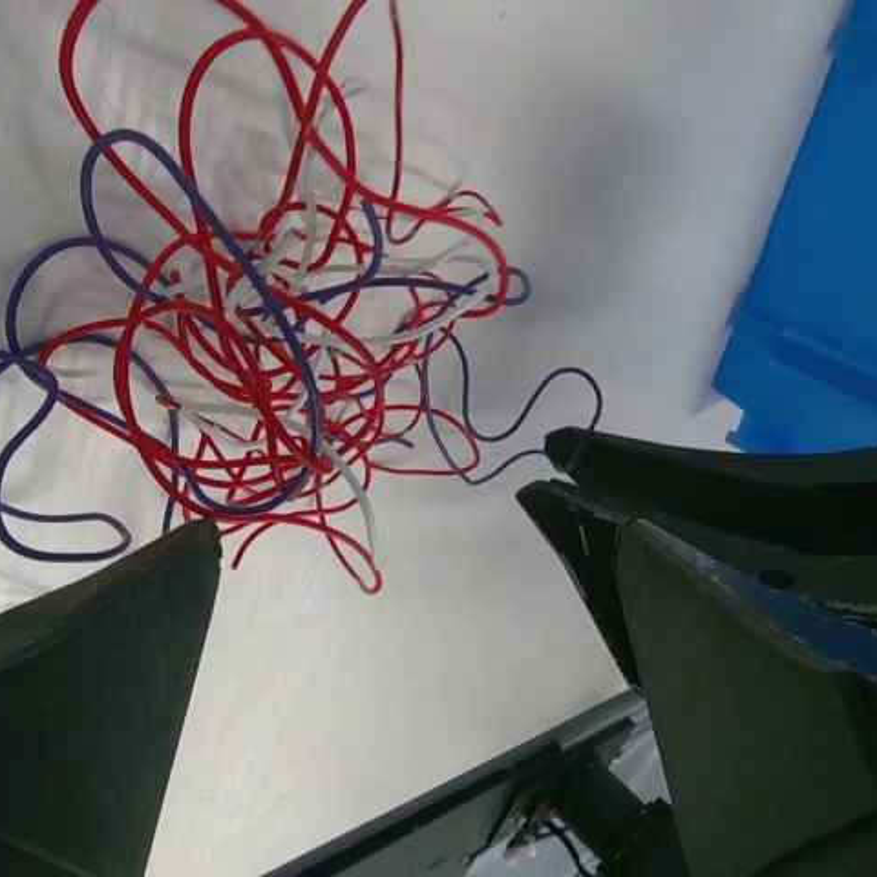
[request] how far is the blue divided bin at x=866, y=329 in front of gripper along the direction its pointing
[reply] Approx. 17.6 cm.
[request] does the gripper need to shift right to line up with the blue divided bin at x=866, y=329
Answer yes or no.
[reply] Yes
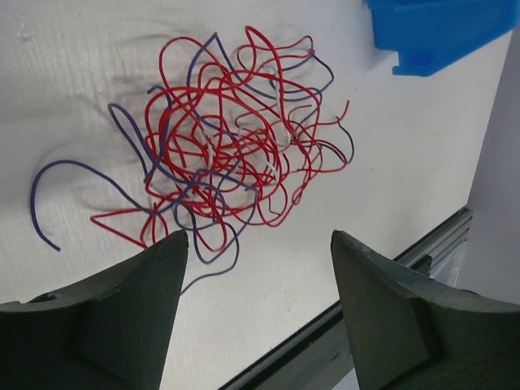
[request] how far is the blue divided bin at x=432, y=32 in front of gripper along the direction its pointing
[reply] Approx. 17.8 cm.
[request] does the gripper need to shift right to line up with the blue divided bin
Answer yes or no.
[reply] Yes
